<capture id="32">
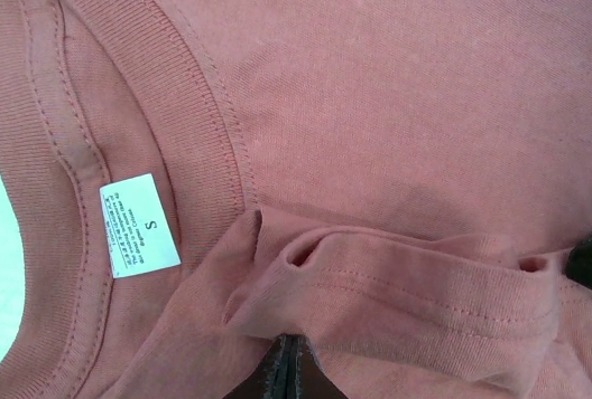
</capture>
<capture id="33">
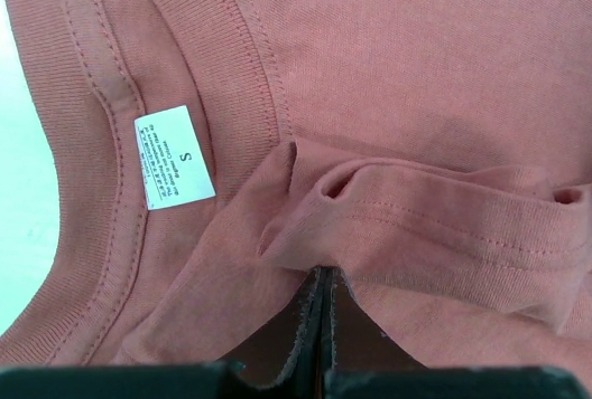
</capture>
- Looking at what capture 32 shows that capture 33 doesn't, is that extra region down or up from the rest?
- Up.
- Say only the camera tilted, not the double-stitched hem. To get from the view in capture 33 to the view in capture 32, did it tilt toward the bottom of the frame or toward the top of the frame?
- Toward the top of the frame.
